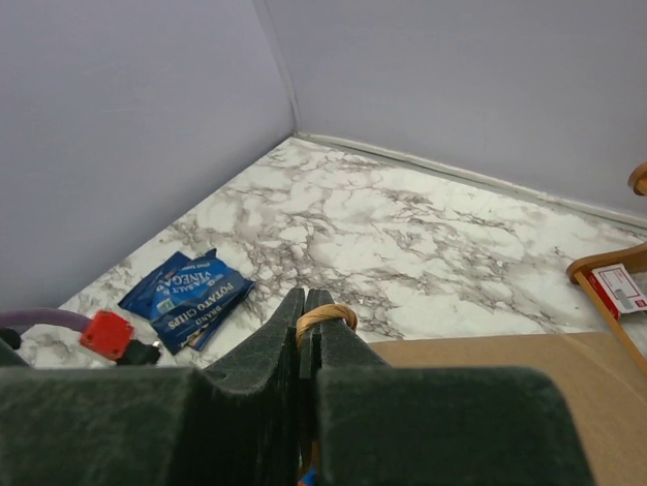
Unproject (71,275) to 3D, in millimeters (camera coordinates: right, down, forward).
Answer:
(-470, 61, 756)

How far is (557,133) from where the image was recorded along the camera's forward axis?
591mm

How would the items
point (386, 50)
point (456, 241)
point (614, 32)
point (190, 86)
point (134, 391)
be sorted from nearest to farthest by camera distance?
point (134, 391)
point (614, 32)
point (456, 241)
point (386, 50)
point (190, 86)

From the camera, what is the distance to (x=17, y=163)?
0.637 m

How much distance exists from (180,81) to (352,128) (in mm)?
360

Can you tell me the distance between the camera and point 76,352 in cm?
63.5

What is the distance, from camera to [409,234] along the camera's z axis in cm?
65.6

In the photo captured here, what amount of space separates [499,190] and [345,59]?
0.378 metres

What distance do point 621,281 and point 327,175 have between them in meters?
0.530

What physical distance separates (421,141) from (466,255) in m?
0.281

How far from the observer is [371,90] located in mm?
783

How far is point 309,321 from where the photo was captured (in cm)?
10.7

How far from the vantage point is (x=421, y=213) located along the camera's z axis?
0.686 meters

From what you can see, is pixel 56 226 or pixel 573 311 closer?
pixel 573 311

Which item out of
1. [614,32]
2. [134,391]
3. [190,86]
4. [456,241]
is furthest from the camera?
[190,86]

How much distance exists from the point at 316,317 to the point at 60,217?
0.757 m

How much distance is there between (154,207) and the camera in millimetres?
828

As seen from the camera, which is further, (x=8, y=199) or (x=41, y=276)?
(x=41, y=276)

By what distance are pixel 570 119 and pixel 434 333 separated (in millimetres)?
359

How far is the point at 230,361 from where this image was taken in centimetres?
8.1

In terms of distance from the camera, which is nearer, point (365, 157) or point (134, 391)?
point (134, 391)

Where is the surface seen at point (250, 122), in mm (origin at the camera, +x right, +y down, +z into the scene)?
(-165, -273, 924)

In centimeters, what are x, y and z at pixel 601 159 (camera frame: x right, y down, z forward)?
(39.6, -11.9, 57.2)
